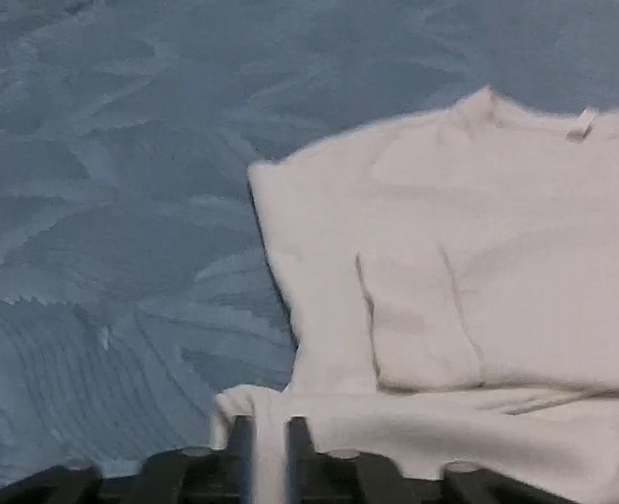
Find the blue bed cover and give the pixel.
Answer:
(9, 188)

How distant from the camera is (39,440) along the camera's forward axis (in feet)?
0.73

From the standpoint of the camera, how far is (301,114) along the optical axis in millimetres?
420

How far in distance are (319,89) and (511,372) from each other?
0.963ft

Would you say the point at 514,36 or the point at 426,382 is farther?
the point at 514,36

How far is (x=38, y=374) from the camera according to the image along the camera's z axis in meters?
0.26

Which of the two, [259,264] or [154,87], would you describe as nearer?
[259,264]

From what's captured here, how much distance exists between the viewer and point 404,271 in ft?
0.97

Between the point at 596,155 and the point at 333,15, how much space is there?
12.89 inches

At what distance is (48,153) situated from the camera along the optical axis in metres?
0.40

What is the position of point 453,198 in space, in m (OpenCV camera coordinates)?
(0.092, -0.035, 0.340)

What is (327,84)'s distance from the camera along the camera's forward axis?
45.5cm

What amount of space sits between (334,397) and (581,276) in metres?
0.17

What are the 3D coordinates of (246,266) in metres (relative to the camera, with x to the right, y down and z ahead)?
(-0.036, 0.008, 0.312)

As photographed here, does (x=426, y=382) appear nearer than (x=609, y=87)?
Yes

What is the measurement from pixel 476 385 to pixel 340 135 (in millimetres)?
221

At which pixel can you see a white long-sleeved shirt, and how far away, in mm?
[588,275], 291 mm

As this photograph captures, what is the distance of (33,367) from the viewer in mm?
259

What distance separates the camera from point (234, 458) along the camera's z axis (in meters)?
0.10
